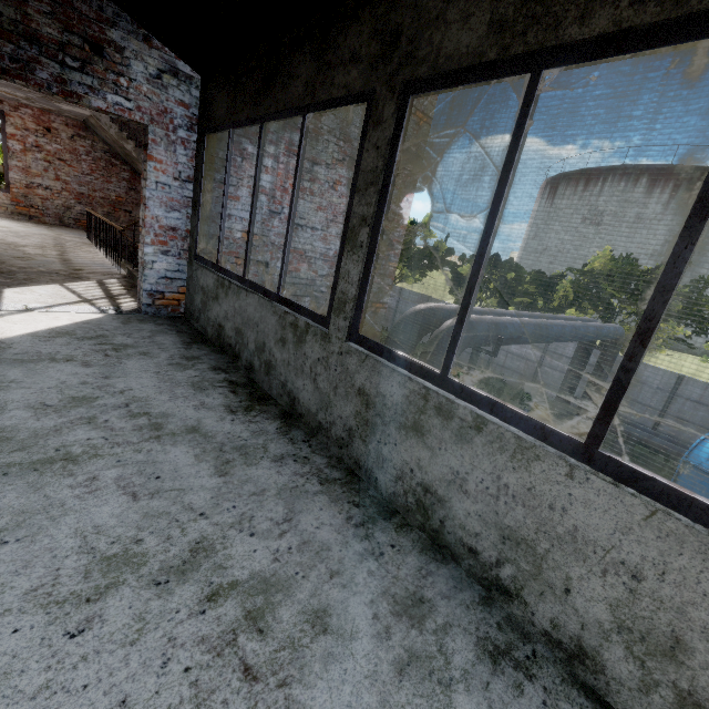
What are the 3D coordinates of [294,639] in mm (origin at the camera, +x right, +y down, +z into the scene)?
(-228, 1076, 1337)

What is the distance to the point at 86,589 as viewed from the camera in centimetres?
135

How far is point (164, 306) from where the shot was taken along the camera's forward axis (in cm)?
478

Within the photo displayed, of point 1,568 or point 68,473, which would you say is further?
point 68,473

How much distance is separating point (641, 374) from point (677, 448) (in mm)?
4086

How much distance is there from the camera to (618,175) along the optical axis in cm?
6756

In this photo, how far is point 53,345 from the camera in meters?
3.26

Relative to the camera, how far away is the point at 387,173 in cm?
211

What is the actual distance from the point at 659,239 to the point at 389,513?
85.8 meters

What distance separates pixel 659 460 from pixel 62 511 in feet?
68.6

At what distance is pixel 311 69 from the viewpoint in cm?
257

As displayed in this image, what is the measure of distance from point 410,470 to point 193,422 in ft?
5.18

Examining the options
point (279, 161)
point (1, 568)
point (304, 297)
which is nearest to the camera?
point (1, 568)

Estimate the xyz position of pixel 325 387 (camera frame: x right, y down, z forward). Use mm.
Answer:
(-217, 241, 2615)

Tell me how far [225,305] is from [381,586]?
10.4ft

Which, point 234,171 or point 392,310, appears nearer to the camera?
point 234,171

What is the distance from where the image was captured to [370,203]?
7.19 feet

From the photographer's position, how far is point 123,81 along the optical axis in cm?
374

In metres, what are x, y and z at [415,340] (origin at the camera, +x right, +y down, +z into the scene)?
(1.12, -0.25, 6.45)

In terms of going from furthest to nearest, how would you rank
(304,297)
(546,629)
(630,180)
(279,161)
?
(630,180) > (304,297) > (279,161) > (546,629)

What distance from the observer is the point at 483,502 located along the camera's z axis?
5.62 feet

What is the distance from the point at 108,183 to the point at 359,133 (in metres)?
10.6

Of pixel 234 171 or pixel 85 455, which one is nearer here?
pixel 85 455
